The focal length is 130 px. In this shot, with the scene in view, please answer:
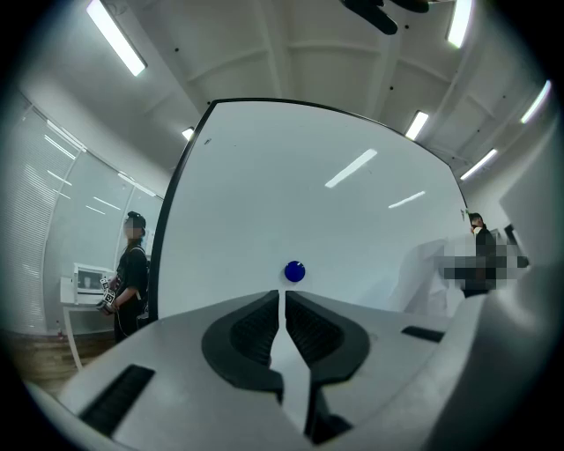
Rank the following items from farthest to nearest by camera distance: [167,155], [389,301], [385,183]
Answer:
[167,155], [385,183], [389,301]

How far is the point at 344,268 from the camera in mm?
195

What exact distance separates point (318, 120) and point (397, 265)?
412 mm

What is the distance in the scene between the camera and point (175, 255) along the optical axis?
18.1cm

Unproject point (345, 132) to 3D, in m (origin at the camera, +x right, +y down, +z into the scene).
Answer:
(0.177, -0.260, 0.309)

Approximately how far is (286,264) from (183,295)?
0.550 ft

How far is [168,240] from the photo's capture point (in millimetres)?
186

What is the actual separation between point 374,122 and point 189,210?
644 millimetres

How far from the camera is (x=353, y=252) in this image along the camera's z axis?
20.6 cm

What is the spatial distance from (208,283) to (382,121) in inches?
140.78

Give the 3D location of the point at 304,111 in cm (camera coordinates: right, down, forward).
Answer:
(6.7, -34.1, 32.4)

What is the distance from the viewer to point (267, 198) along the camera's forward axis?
223 mm

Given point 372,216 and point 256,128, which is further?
point 256,128

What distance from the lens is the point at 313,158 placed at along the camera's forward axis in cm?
26.1

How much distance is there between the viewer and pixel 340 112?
354mm

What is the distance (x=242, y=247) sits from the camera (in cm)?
19.5

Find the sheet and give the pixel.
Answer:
[423,283]

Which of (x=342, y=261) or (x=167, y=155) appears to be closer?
(x=342, y=261)
